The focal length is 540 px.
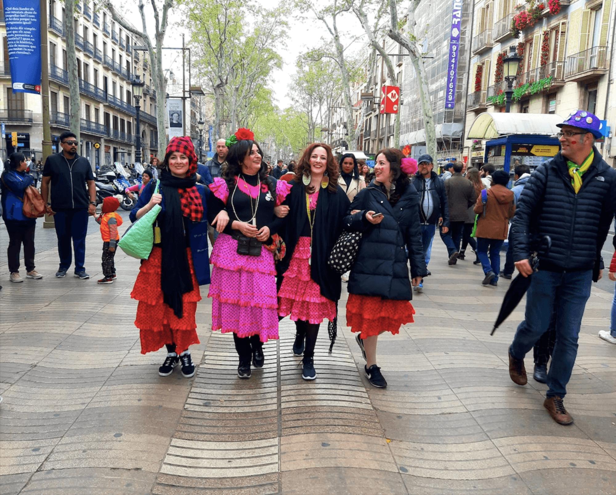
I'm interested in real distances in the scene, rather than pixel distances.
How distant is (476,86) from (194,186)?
32.9 m

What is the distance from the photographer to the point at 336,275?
13.4 feet

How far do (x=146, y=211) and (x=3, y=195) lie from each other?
14.3ft

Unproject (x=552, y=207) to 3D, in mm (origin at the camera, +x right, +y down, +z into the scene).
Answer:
(1630, -266, 3629)

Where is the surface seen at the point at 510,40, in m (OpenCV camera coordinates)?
(11.02, -11.27, 29.69)

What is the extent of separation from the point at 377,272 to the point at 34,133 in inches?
1620

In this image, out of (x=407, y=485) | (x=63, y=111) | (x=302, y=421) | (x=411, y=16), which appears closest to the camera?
(x=407, y=485)

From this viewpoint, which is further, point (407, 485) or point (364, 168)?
point (364, 168)

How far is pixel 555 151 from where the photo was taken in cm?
1473

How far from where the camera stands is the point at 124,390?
3.92 meters

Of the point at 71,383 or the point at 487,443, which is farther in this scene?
the point at 71,383

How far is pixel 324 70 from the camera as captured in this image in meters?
47.0

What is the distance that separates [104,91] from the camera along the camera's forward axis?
4994cm

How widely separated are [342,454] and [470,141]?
32.8m

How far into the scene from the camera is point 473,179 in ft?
32.3

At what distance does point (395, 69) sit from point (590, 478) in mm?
56300

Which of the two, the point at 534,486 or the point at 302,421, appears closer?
the point at 534,486

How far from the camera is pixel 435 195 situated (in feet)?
25.8

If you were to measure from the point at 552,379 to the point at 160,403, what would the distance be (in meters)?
2.70

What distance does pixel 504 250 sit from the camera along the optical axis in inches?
477

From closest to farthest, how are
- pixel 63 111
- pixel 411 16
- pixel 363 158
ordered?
pixel 363 158
pixel 411 16
pixel 63 111

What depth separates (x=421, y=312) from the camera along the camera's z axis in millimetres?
6430

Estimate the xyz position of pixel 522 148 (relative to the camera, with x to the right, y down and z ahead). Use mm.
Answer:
(5728, -2639, 14562)
